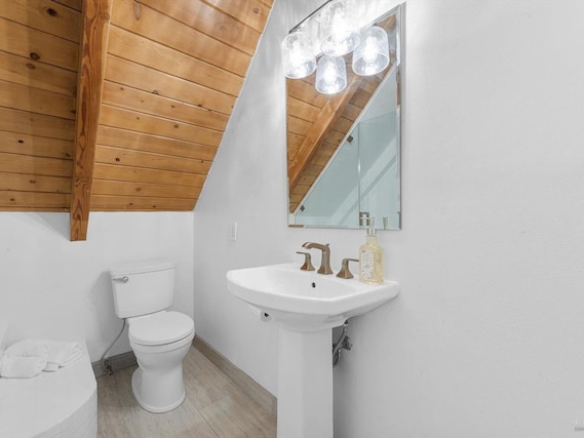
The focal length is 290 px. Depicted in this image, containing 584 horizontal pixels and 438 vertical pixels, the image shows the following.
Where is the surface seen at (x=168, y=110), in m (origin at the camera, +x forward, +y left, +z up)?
(1.69, 0.74, 0.65)

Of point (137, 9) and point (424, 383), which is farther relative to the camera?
point (137, 9)

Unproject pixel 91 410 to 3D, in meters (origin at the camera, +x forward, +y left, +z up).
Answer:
(1.28, 0.92, -0.88)

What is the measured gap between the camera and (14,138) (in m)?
1.48

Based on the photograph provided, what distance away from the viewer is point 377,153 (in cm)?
111

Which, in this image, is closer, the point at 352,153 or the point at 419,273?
the point at 419,273

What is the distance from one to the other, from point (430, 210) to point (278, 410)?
0.97m

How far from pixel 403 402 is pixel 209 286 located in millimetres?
1579

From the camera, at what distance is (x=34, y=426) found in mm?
1081

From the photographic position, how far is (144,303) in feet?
6.37

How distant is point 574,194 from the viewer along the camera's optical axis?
710 millimetres

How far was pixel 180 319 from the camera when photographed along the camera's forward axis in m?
1.86

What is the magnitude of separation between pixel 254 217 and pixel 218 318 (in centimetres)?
88

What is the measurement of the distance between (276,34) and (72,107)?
3.86 ft

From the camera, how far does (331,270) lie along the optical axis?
1.21m

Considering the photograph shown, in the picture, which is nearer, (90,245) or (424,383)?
(424,383)

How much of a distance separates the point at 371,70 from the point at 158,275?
5.98 feet

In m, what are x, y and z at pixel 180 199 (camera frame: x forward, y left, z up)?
(2.29, 0.91, 0.16)

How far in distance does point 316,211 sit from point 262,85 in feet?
2.85

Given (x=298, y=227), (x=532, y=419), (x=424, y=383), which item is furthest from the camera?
(x=298, y=227)

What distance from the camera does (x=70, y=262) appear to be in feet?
6.22

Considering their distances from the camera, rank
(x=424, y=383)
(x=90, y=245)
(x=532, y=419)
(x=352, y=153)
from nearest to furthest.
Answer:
(x=532, y=419), (x=424, y=383), (x=352, y=153), (x=90, y=245)

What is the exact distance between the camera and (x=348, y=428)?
123 cm
